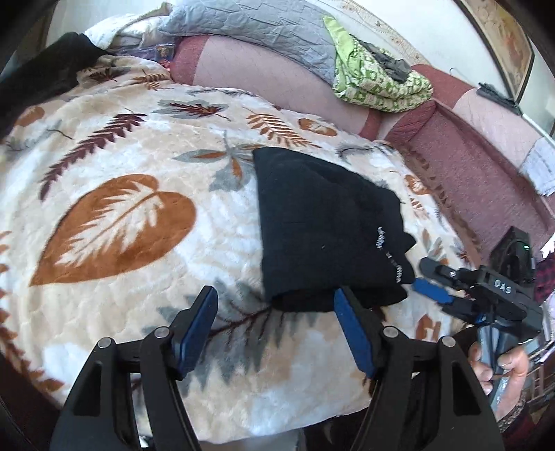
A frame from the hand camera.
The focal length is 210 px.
What is the direct line distance between the point at (x=429, y=121) and the leaf-print blanket near (x=139, y=173)?
Answer: The point at (x=429, y=121) and the leaf-print blanket near (x=139, y=173) are 1017 millimeters apart.
In this picture, how far from the camera is the black pants near (x=322, y=221)?
Answer: The black pants near (x=322, y=221) lie at roughly 164 millimeters from the camera.
The leaf-print blanket near (x=139, y=173) is how far from the camera?
Answer: The image puts the leaf-print blanket near (x=139, y=173) at a depth of 183 millimeters.
